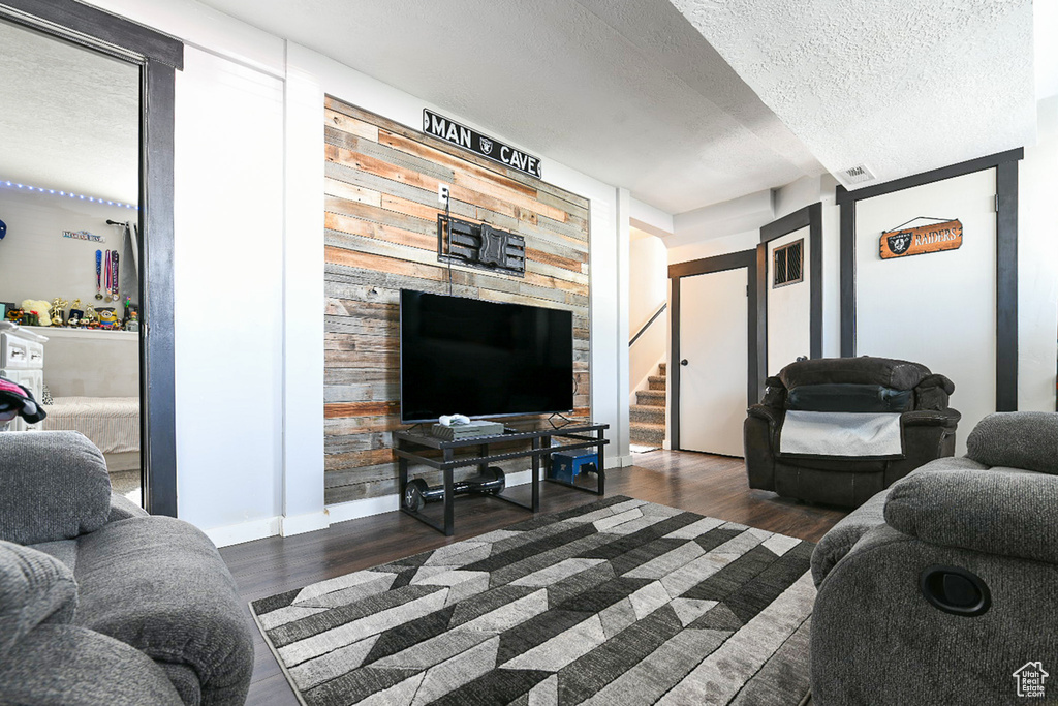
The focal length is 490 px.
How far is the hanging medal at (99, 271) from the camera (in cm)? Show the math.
Edges: (98, 249), (98, 299)
Real size ≈ 22.5 cm
Size in pixels = 299 − 249 = 50 px
Distance from the camera = focal length × real size ÷ size in pixels = 490 × 22.5 ÷ 50 = 220.5 cm
